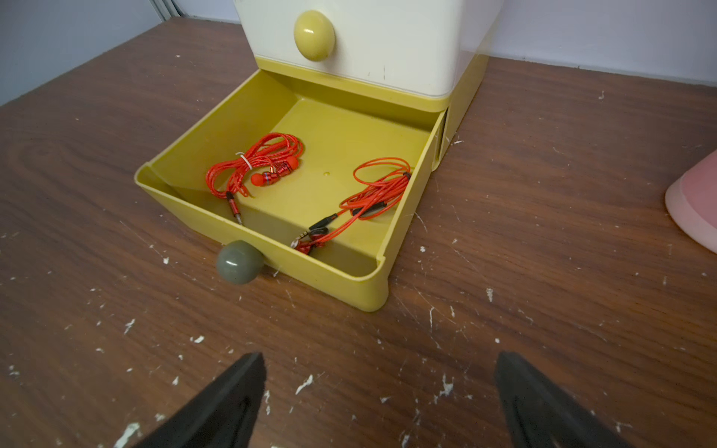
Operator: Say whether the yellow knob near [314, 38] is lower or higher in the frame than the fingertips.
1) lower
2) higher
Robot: 2
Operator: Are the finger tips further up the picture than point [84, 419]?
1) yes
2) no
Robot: 1
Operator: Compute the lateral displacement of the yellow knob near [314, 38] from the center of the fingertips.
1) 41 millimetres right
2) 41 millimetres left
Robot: 2
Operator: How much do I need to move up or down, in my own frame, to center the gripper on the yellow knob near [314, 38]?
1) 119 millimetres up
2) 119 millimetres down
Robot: 1
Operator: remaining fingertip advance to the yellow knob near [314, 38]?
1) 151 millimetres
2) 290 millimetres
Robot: 1
